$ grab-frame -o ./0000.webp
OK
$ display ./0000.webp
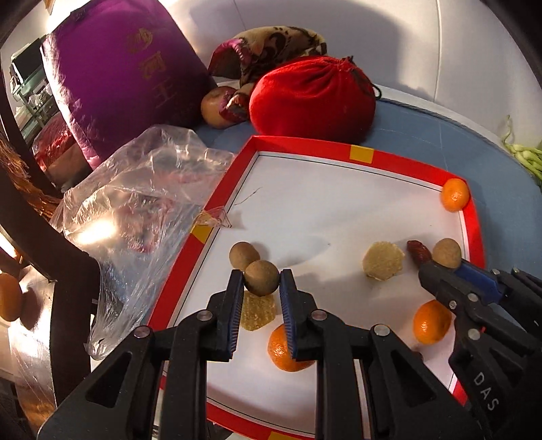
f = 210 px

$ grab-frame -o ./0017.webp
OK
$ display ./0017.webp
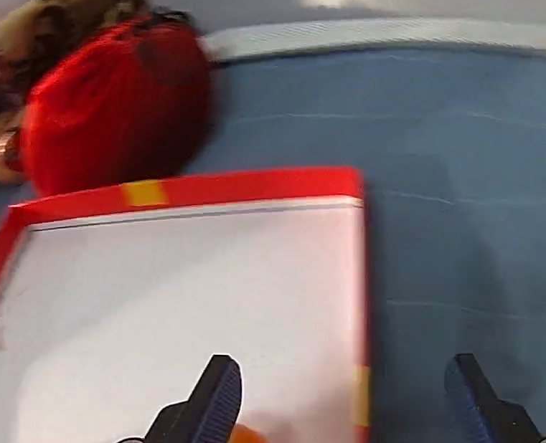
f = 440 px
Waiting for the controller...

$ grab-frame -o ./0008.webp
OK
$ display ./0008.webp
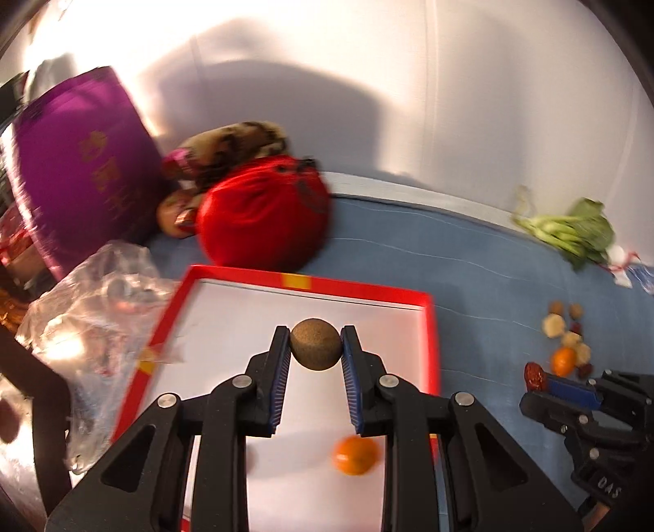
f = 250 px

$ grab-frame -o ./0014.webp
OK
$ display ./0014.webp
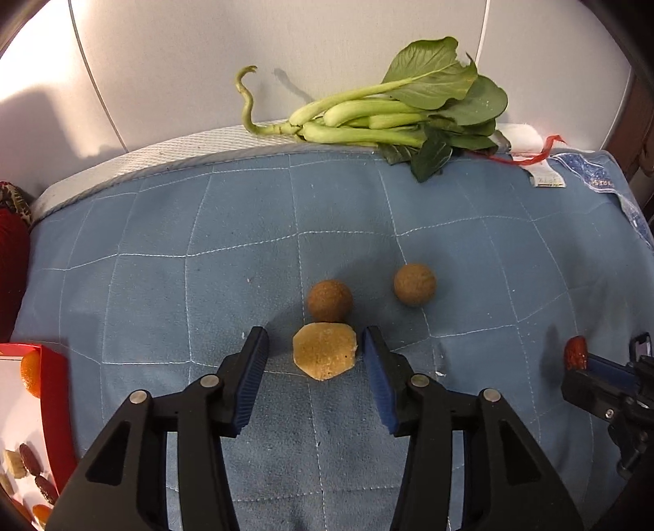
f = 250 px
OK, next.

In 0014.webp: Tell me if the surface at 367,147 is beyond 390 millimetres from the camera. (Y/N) N.
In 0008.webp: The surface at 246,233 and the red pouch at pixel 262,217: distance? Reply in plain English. Best guess: 24 millimetres.
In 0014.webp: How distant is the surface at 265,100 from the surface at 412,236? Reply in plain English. Around 185 millimetres, point to point.
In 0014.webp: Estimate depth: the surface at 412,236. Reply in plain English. Close to 146 millimetres.
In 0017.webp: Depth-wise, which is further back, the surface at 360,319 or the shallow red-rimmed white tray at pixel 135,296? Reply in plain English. That's the shallow red-rimmed white tray at pixel 135,296.
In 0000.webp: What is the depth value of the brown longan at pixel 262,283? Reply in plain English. Maybe 111 millimetres.
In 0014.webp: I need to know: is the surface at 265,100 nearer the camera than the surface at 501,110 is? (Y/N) N.
